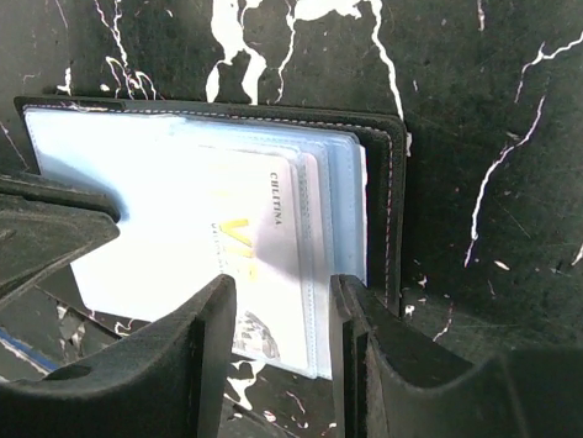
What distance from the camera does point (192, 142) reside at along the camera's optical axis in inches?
6.21

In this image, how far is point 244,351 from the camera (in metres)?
0.195

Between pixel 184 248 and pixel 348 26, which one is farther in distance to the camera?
pixel 184 248

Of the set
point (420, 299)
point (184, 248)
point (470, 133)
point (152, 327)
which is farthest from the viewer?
point (184, 248)

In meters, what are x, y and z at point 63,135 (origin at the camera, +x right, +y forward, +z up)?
(-0.088, 0.189, 0.032)

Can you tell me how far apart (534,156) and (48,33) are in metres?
0.171

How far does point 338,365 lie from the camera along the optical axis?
0.124m

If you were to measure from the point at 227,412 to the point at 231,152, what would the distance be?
161mm

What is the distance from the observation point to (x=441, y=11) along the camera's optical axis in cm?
11.8

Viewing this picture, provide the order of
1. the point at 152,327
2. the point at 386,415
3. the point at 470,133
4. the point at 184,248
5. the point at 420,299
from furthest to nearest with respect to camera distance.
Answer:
the point at 184,248
the point at 420,299
the point at 470,133
the point at 152,327
the point at 386,415

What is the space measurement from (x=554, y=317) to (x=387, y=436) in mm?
104

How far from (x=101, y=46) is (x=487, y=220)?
142 millimetres

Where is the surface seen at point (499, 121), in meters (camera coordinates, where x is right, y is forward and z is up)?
(0.054, 0.123, 0.025)

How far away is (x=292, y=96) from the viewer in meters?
0.148

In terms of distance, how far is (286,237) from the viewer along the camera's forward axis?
0.157 m

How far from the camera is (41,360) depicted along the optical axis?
0.322 m

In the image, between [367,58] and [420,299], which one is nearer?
[367,58]

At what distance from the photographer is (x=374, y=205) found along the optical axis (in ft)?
0.494

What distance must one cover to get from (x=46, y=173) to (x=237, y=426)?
0.157 metres

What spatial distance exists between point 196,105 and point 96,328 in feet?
0.543

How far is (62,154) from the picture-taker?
194 millimetres

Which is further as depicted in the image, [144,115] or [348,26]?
[144,115]

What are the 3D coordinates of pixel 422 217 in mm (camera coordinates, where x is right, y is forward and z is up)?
(40, 146, 0)
